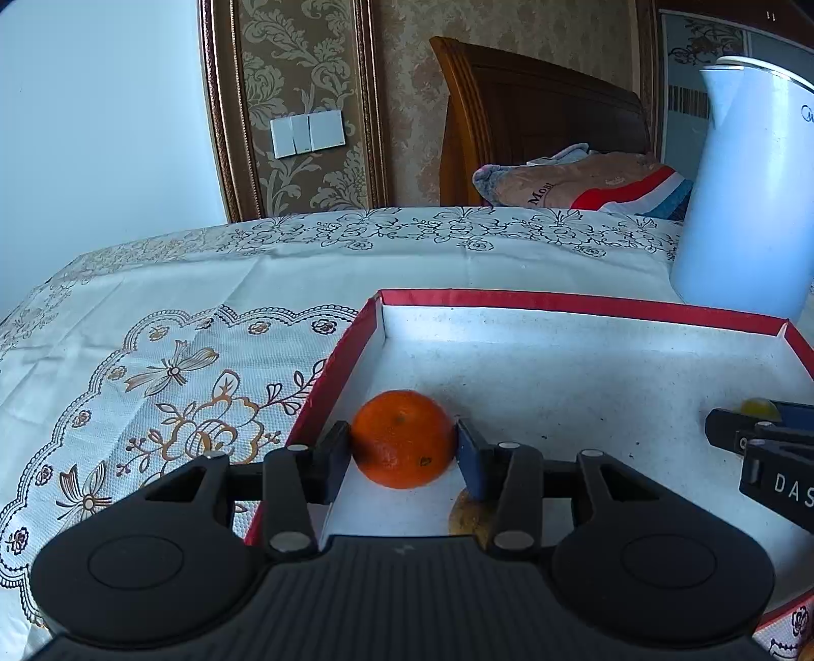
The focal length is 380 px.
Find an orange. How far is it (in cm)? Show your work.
Location: (402, 439)
Endpoints: (399, 390), (407, 488)
Span in the image = sqrt((407 - 399)^2 + (488 - 390)^2) = 98 px
Actual span: about 3.8 cm
Distance = focal length * actual span / span in the image = 380 * 3.8 / 98 = 14.7 cm
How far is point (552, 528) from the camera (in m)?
0.132
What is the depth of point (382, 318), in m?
0.234
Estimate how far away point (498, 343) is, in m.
0.231
